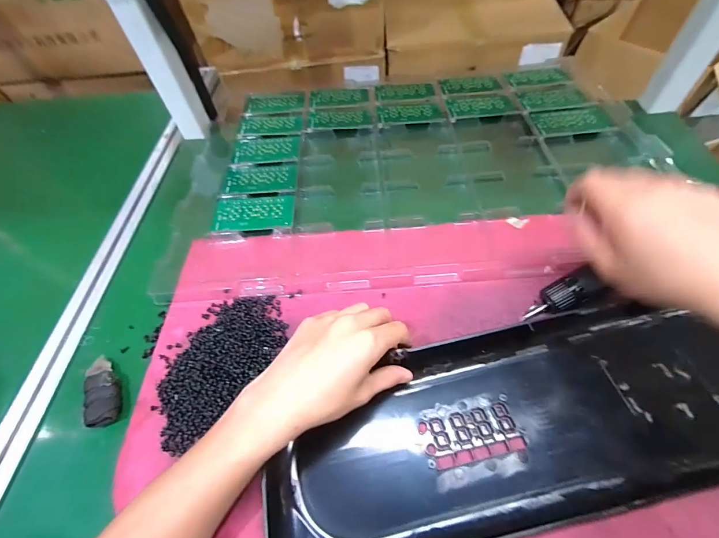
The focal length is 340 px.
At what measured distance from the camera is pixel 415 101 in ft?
1.938

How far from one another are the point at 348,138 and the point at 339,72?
1.941 feet

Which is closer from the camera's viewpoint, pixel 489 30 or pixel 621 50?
pixel 489 30

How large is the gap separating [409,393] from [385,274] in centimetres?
13.4

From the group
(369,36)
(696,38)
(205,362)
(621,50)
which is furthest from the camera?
(621,50)

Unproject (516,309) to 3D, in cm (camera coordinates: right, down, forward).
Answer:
(16.6, 4.3, 36.7)

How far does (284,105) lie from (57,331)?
47.5 centimetres

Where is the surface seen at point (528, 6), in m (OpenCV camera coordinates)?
(0.516, -0.805, 1.053)

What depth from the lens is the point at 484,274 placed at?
38.8 centimetres

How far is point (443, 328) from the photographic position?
14.09 inches

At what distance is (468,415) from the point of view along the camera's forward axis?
30.6cm

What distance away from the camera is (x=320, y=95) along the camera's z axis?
2.015 ft

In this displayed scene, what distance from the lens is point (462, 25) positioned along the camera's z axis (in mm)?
1079

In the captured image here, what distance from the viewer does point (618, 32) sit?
1.861 metres

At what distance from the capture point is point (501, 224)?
429mm

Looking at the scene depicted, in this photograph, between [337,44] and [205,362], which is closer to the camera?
[205,362]

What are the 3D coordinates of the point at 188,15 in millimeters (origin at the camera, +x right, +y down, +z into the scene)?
(-428, -633, 847)

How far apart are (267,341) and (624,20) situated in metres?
2.613

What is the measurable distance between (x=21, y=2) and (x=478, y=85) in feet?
3.479

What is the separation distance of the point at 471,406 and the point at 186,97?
580mm

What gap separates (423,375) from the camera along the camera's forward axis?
0.328 m

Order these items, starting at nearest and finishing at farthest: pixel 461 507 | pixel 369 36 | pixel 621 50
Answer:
pixel 461 507, pixel 369 36, pixel 621 50

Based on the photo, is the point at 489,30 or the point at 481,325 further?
the point at 489,30
